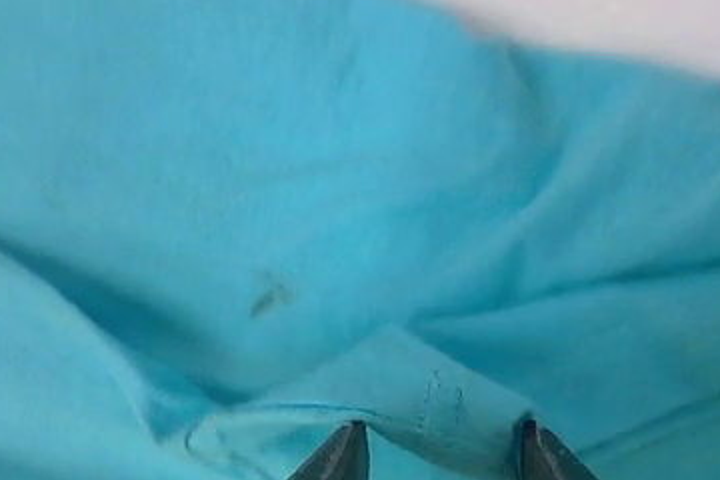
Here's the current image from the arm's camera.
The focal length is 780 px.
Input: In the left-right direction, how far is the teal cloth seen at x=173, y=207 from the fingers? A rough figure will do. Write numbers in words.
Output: Left: seven centimetres
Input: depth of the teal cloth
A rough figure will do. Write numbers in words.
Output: Nineteen centimetres
